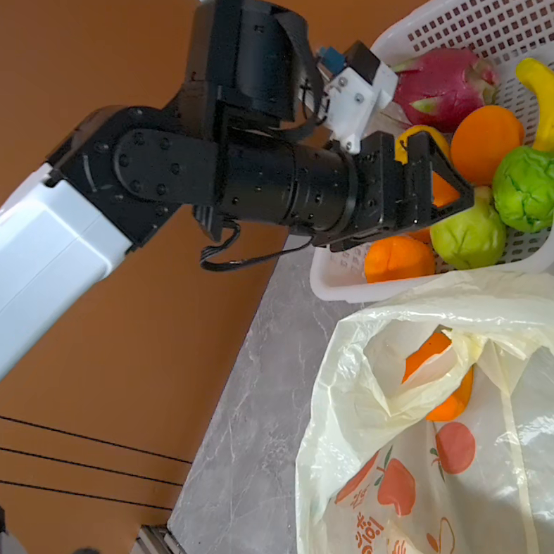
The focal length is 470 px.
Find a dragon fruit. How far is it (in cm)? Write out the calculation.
Location: (448, 81)
Endpoints: (402, 107), (495, 68)
Size in pixels = √((495 - 402)² + (107 - 68)²) = 101 px
Actual size ≈ 10.8 cm
Depth = focal length × actual size / size in pixels = 470 × 10.8 / 101 = 50.3 cm
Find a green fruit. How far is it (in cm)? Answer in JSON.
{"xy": [529, 169], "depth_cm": 41.6}
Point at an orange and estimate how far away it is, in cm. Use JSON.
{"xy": [490, 134], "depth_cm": 47.9}
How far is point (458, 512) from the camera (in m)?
0.41
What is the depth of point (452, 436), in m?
0.43
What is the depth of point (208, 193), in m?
0.28
